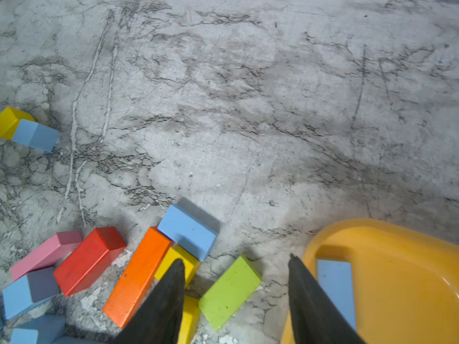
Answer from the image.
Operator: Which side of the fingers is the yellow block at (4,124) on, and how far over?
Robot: 31.2 cm left
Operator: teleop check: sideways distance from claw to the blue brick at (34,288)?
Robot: 21.5 cm left
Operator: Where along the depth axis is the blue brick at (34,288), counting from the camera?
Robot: 22.3 cm
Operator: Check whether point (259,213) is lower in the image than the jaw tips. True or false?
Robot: false
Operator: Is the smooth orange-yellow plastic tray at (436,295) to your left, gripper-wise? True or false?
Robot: false
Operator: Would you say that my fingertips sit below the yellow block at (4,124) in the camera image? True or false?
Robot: true
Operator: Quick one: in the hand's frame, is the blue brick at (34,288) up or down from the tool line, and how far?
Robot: 13.3 cm down
